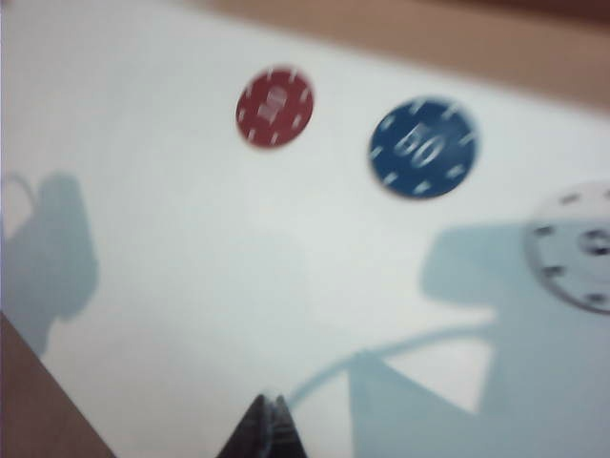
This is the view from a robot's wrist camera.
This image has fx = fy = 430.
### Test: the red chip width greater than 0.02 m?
yes

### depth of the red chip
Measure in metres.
0.192 m

